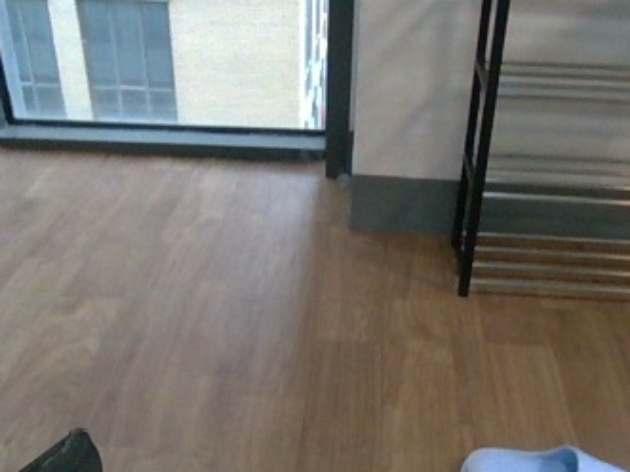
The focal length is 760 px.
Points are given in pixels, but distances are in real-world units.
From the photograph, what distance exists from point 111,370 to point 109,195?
548 mm

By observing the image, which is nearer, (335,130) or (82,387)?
(82,387)

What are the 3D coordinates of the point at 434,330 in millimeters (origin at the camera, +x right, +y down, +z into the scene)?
(167, 132, 1048)

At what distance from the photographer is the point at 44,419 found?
2.991 feet

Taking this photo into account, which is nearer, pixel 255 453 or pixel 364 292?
pixel 255 453

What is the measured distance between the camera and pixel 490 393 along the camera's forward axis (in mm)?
925

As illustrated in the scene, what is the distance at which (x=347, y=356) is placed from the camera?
0.99 meters

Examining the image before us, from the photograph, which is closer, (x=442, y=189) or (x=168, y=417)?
(x=168, y=417)

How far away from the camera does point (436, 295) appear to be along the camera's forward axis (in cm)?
112.4

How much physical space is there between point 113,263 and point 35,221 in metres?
0.23

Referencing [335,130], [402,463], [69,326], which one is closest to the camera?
[402,463]

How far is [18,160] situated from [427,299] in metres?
0.97

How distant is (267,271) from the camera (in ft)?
3.92

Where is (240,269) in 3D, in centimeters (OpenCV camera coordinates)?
(-11.6, 5.4, 120.3)

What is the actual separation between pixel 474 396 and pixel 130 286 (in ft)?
1.81

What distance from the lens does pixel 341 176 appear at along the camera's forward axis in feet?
4.95

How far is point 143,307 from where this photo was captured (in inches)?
44.00

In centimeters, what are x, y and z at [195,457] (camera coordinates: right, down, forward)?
(-13.5, 24.9, 84.0)

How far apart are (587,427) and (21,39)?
1.42 meters

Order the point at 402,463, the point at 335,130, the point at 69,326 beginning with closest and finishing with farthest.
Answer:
the point at 402,463
the point at 69,326
the point at 335,130

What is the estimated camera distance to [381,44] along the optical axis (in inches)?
43.95

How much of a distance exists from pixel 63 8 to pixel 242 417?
3.686ft

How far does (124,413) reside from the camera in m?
0.91
